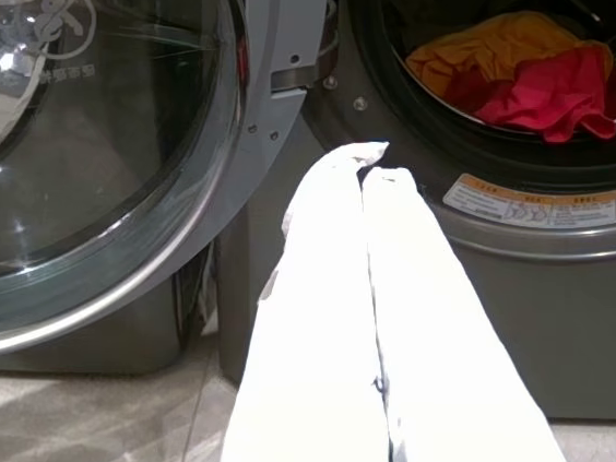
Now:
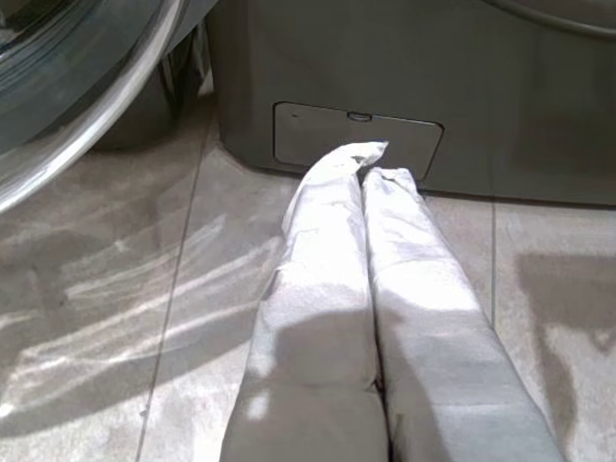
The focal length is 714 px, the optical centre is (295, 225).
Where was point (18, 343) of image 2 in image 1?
out of view
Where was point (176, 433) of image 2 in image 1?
out of view
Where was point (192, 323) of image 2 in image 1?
out of view
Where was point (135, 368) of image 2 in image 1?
out of view
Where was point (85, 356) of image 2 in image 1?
out of view
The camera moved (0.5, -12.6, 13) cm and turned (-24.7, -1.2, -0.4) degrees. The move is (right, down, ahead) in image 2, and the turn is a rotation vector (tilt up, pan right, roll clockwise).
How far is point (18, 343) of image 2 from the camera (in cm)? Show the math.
In image 1: out of view, so can't triangulate
Depth by eye: about 70.7 cm
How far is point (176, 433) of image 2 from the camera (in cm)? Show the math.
In image 1: out of view, so can't triangulate
Depth by eye: about 67.6 cm
